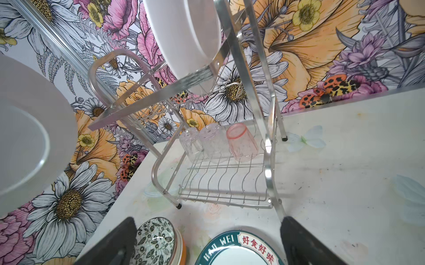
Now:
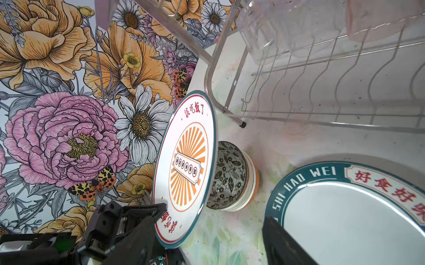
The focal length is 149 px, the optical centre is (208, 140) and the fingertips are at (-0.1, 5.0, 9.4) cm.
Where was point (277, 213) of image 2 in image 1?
out of view
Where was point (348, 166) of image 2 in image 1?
[239, 233]
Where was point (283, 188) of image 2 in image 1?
[203, 258]
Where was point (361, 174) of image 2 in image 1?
[245, 238]
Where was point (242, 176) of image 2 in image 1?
[172, 250]
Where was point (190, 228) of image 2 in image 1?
out of view
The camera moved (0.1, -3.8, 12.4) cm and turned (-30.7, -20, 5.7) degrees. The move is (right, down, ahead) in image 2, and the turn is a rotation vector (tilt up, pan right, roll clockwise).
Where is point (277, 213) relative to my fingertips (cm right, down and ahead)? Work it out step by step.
Match in image 1: out of view, so can't triangulate
Depth by eye ≈ 26.1 cm
Right of the camera ≈ 12.2 cm
Down from the camera ≈ 12.0 cm
Offset = (right, down, depth) - fingertips = (12.2, 12.0, 26.1) - (-0.1, 5.0, 9.4) = (12.3, 7.0, 16.7) cm
Between the fingers? no
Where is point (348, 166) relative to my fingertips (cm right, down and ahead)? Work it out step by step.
Match in image 1: (239, 233)
Lens distortion: small
With the camera's turn undone = (239, 233) rotated by (30.7, 20, -5.7) degrees = (296, 143)
Disparity in x = 296 - 348 = -52 px
Pixels from centre = 296 - 208 = 88 px
Depth = (focal length * move right - pixels from centre * move ahead) / disparity = (149 * 0.1 - 88 * 12.4) / (-52) = (14.9 - 1091.2) / (-52) = -1076.3 / (-52) = 20.7 cm
Right of the camera ≈ 19.6 cm
Down from the camera ≈ 3.3 cm
Offset = (right, down, depth) - fingertips = (19.6, 3.3, 20.7) - (-0.1, 5.0, 9.4) = (19.7, -1.7, 11.3) cm
Between the fingers? no
